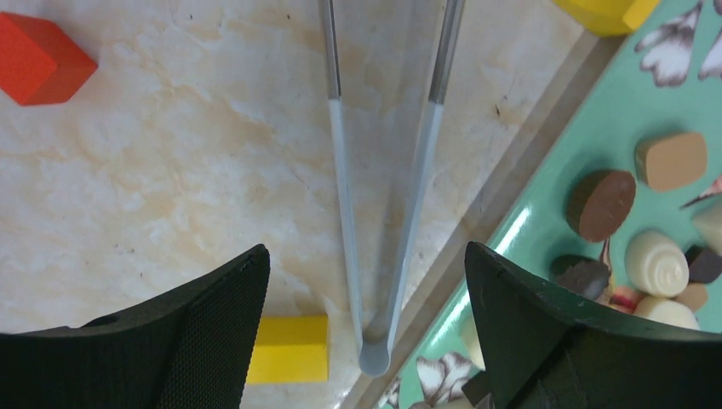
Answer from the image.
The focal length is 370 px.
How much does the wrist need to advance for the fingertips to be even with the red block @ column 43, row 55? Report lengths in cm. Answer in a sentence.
Only counting the approach direction, the red block @ column 43, row 55 is forward of the fingertip plane by 5.2cm.
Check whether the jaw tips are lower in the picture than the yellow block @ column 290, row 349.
Nope.
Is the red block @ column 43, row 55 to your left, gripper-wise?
Yep
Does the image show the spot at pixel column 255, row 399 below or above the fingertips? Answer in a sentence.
The spot at pixel column 255, row 399 appears below the fingertips in the image.
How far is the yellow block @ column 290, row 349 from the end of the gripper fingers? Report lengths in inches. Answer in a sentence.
The straight-line distance between the gripper tips and the yellow block @ column 290, row 349 is 3.1in.
